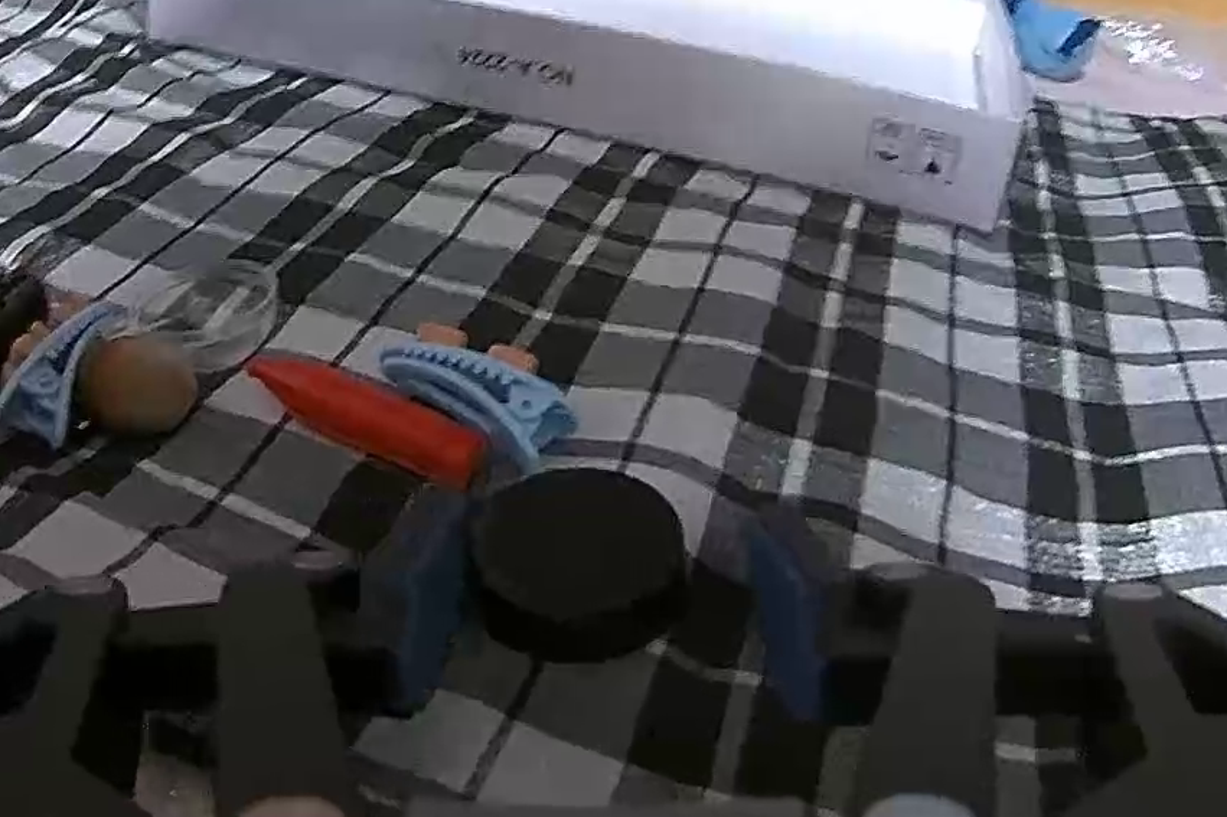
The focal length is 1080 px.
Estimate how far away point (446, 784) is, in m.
0.126
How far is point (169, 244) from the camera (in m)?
0.242
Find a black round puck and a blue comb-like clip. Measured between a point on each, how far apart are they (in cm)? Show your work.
Black round puck: pixel (577, 559), depth: about 14.6 cm
Blue comb-like clip: pixel (464, 384), depth: about 19.2 cm
Gap in the image plane: about 2.9 cm
Depth gap = 19.2 - 14.6 = 4.6 cm
Total distance = sqrt(gap in the image plane^2 + depth gap^2) = sqrt(2.9^2 + 4.6^2) = 5.4 cm
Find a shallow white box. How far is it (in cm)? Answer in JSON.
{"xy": [697, 84], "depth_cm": 30.9}
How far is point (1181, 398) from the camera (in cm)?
22.6
